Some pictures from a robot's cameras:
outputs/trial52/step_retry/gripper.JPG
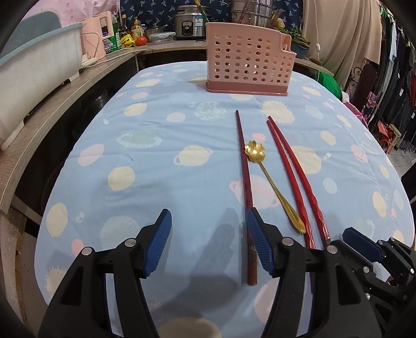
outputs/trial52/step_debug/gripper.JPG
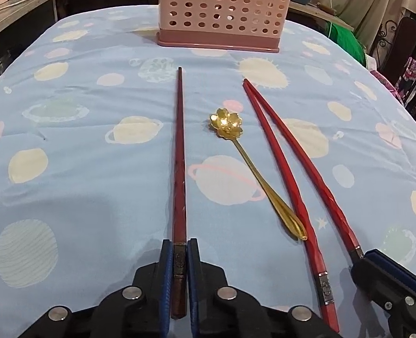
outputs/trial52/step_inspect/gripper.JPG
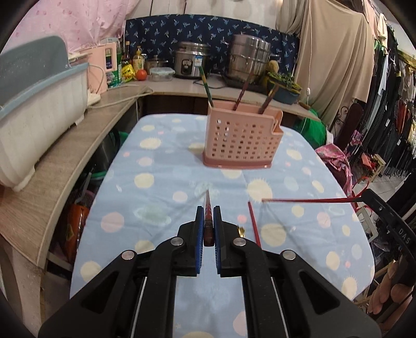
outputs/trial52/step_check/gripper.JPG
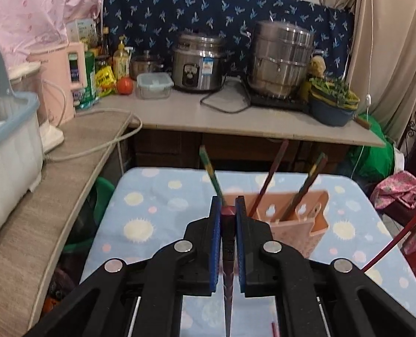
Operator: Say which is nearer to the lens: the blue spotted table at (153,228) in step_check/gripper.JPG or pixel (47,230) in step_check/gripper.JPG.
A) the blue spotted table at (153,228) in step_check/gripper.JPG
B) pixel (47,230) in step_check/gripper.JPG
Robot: B)
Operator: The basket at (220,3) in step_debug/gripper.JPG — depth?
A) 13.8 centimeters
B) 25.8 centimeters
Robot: B)
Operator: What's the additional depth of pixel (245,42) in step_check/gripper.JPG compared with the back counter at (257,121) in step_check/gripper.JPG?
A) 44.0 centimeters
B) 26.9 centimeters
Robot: B)
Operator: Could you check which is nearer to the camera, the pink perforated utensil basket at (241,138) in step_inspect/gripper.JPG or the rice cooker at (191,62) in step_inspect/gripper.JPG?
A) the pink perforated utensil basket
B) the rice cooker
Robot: A)
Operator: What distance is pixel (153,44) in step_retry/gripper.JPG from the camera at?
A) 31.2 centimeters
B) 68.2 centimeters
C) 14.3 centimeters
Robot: B)
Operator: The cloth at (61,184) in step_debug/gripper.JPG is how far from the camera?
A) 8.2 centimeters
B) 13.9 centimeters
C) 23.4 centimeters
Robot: B)
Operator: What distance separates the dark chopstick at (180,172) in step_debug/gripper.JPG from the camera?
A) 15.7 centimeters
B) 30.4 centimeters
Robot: A)
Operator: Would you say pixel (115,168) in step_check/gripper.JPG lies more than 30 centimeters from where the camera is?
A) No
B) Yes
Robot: B)
